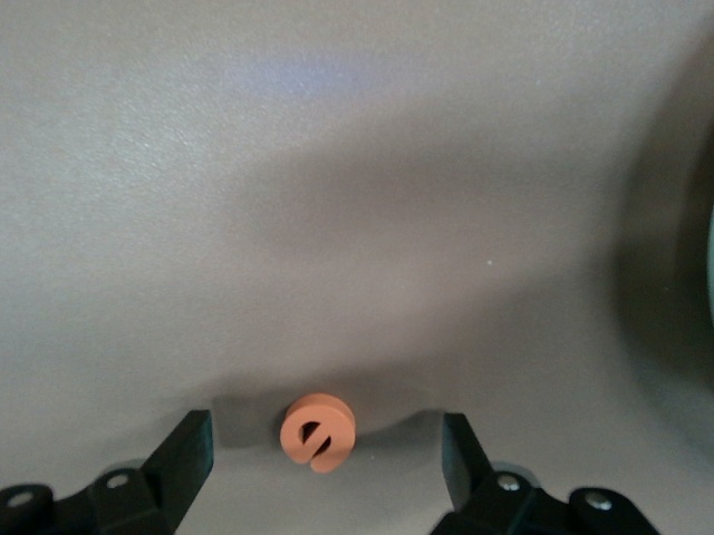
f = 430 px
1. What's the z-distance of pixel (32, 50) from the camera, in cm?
About 12.5 centimeters.
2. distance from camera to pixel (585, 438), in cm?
About 15.5 centimeters.
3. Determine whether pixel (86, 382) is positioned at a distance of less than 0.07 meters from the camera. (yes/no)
No.
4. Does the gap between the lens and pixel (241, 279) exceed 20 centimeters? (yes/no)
No.
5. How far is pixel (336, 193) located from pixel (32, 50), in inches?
About 3.8 inches.
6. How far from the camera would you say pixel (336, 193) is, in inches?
About 5.3 inches.
